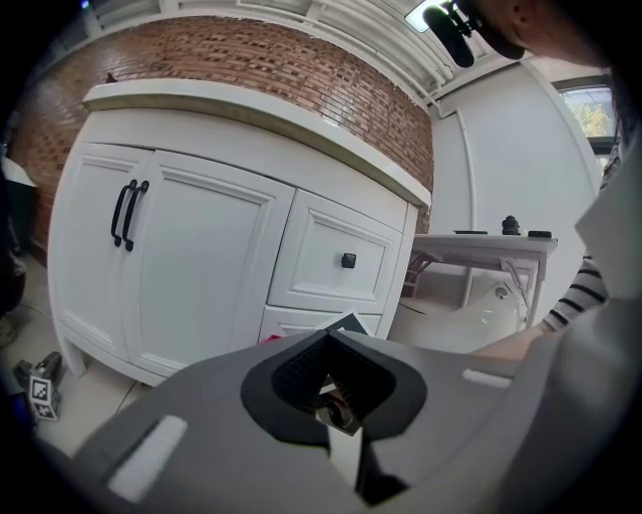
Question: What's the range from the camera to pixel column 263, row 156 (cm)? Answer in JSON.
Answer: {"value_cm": 23.3}

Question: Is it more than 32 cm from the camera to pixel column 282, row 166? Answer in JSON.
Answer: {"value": false}

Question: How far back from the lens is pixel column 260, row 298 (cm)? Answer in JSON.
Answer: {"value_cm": 25.2}

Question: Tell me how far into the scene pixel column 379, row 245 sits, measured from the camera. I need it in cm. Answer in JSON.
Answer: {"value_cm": 34.9}

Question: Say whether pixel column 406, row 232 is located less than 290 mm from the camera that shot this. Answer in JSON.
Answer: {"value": false}

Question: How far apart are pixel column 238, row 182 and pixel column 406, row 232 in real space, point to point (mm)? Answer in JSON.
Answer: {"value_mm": 408}

